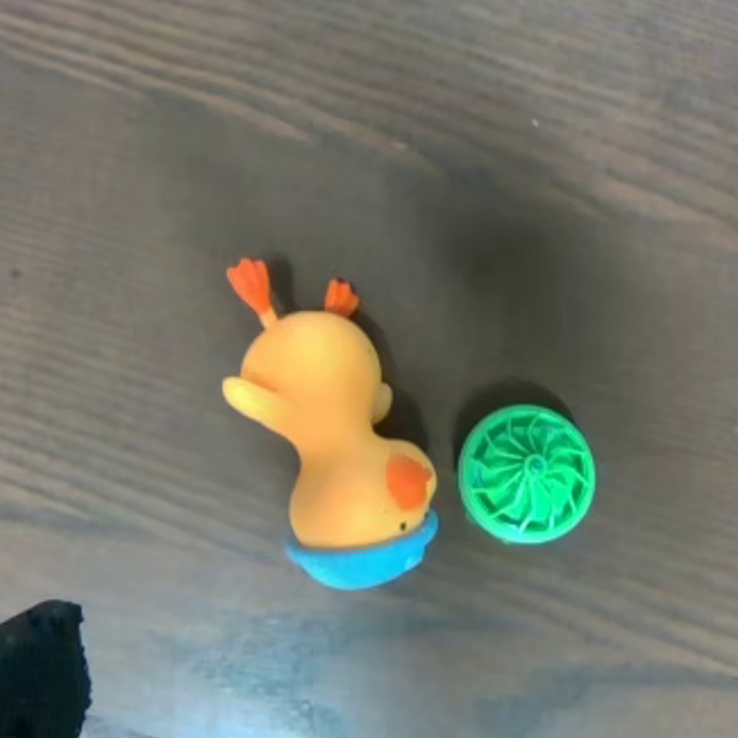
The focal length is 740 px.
Q1. Does the green ball appear on the left or right relative to the tool tip?
A1. Right.

Q2. whats the distance to the orange rubber duck from the gripper fingers
A2. 169 millimetres.

Q3. Camera distance of the green ball?
A3. 272 millimetres.

